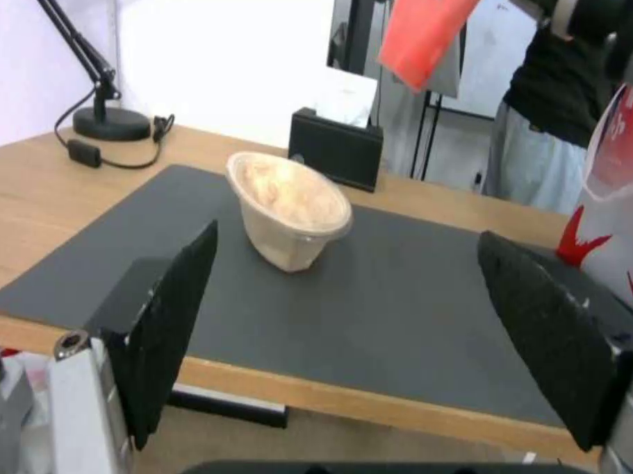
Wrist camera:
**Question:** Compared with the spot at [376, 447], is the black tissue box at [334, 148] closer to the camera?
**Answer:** yep

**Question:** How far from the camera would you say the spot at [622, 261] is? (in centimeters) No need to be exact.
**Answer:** 51 cm

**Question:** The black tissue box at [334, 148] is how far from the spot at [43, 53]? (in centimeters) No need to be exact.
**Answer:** 76 cm

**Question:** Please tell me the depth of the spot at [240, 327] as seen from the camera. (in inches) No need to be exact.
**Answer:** 13 in

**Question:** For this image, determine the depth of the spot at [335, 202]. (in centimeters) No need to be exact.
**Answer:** 46 cm

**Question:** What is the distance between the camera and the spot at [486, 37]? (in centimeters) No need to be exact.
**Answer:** 270 cm

